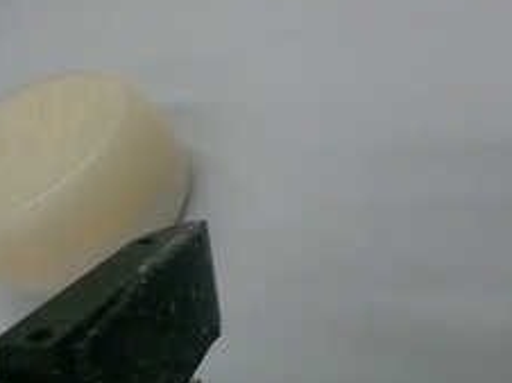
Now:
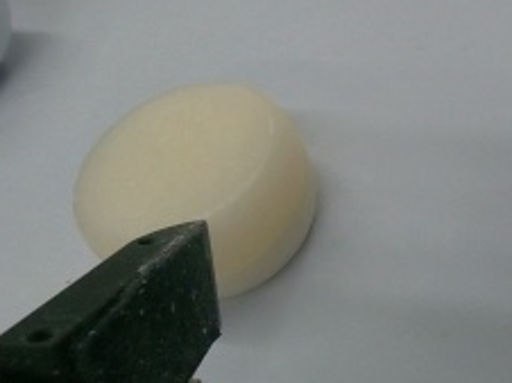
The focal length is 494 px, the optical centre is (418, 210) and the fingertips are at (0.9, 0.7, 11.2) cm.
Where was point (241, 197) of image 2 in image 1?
[76, 180]
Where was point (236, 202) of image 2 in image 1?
[67, 186]
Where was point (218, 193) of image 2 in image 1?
[51, 177]
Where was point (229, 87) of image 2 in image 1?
[84, 75]
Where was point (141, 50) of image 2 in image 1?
[37, 59]
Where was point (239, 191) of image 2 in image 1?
[74, 174]
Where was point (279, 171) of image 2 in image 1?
[124, 153]
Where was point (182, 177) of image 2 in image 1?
[19, 165]
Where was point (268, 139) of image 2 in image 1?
[114, 122]
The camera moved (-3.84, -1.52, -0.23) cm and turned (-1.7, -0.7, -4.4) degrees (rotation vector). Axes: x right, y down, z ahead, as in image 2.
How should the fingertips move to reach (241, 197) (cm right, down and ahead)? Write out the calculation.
Match in image 1: (76, 180)
Lens distortion: small
Corrected for the turn = (76, 180) rotated by (1.7, 0.7, 4.4) degrees = (88, 140)
Parallax in x = 88 − 241 = -153 px
Pixels from centre = 88 − 418 = -330 px
Depth = (focal length × move right − pixels from centre × move ahead) ÷ parallax = (494 × (-3.84) − (-330) × (-0.23)) ÷ (-153) = (-1896.96 − 75.9) ÷ (-153) = -1972.86 ÷ (-153) = 12.9 cm
Right of the camera = (x − centre x) × depth ÷ focal length = (241 − 418) × 12.9 ÷ 494 = -4.6 cm
Down from the camera = (y − centre y) × depth ÷ focal length = (197 − 210) × 12.9 ÷ 494 = -0.3 cm
Offset = (right, down, depth) − fingertips = (-4.6, -0.3, 12.9) − (0.9, 0.7, 11.2) = (-5.5, -1.0, 1.7) cm
Would closing now pinch that exact spot? no
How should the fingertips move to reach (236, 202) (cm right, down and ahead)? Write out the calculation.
Match in image 1: (67, 186)
Lens distortion: small
Corrected for the turn = (67, 186) rotated by (1.7, 0.7, 4.4) degrees = (78, 145)
Parallax in x = 78 − 236 = -158 px
Pixels from centre = 78 − 418 = -340 px
Depth = (focal length × move right − pixels from centre × move ahead) ÷ parallax = (494 × (-3.84) − (-340) × (-0.23)) ÷ (-158) = (-1896.96 − 78.2) ÷ (-158) = -1975.16 ÷ (-158) = 12.5 cm
Right of the camera = (x − centre x) × depth ÷ focal length = (236 − 418) × 12.5 ÷ 494 = -4.6 cm
Down from the camera = (y − centre y) × depth ÷ focal length = (202 − 210) × 12.5 ÷ 494 = -0.2 cm
Offset = (right, down, depth) − fingertips = (-4.6, -0.2, 12.5) − (0.9, 0.7, 11.2) = (-5.5, -0.9, 1.3) cm
Would closing now pinch that exact spot? no
